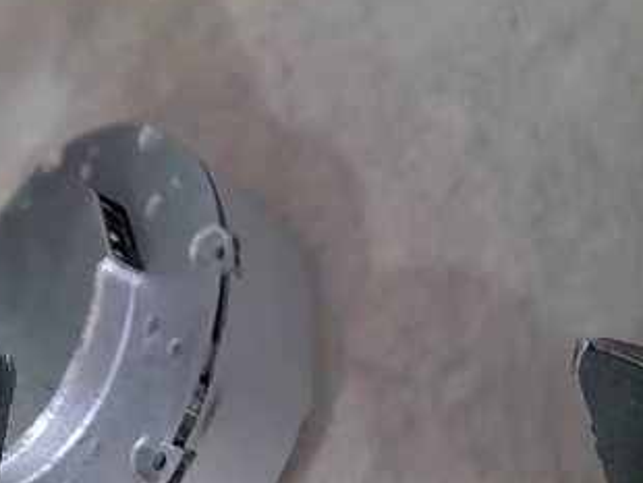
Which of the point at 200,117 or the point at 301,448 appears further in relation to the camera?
the point at 200,117

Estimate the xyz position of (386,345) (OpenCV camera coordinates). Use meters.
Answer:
(0.011, 0.018, 0.144)

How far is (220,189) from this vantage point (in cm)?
14.6

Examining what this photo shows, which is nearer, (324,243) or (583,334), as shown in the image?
(583,334)

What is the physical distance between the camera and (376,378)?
14.3 cm

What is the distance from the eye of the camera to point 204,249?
0.139 meters

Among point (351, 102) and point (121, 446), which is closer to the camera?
point (121, 446)

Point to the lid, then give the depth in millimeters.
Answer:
(113,351), 138 millimeters

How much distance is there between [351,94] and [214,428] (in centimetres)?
7.8

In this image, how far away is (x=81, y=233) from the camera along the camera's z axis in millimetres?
148

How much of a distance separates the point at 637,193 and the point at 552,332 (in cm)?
2.4

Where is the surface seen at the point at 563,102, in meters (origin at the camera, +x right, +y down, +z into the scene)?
(0.039, -0.022, 0.141)

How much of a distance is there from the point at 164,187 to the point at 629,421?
0.090 metres

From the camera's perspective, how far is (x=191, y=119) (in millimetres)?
208

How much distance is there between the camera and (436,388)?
136 millimetres

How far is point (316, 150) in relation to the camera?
17.4 centimetres

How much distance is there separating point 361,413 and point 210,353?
0.100 ft

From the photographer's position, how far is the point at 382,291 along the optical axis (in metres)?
0.149
